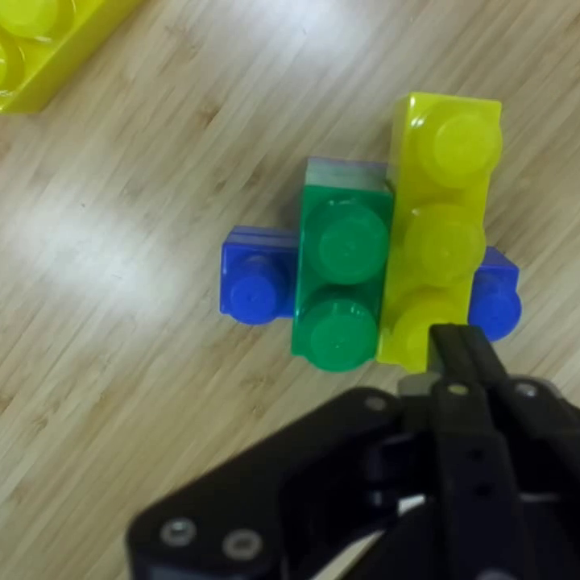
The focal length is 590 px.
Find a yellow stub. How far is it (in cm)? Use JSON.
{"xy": [447, 135], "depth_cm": 17.8}
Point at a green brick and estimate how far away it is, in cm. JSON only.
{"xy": [346, 196], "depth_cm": 19.1}
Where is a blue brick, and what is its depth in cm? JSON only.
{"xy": [261, 248], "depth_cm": 23.0}
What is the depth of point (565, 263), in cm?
33.2
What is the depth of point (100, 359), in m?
0.333
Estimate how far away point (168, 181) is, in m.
0.306
